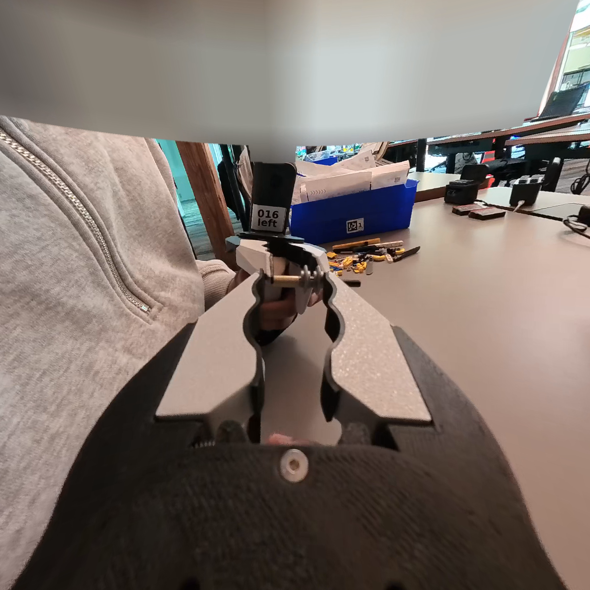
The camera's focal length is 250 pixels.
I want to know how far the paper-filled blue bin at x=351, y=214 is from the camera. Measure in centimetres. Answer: 56.1 centimetres
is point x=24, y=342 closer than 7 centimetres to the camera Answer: No
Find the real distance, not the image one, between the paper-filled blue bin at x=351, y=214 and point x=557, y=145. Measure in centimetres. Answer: 209.2 centimetres
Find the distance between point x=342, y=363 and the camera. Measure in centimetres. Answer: 7.7 centimetres
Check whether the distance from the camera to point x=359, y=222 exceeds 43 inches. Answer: No
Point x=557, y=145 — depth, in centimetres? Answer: 163.4 centimetres
